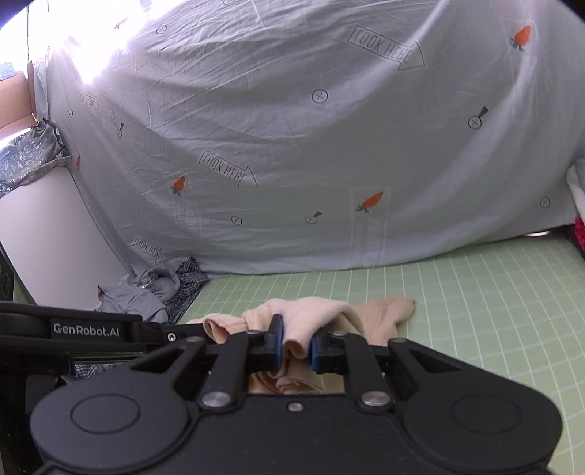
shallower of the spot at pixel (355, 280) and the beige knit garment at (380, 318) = The beige knit garment at (380, 318).
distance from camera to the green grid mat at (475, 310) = 40.3 cm.
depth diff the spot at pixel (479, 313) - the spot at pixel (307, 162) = -12.0 cm.
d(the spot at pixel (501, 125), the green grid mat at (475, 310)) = 35.0 cm.
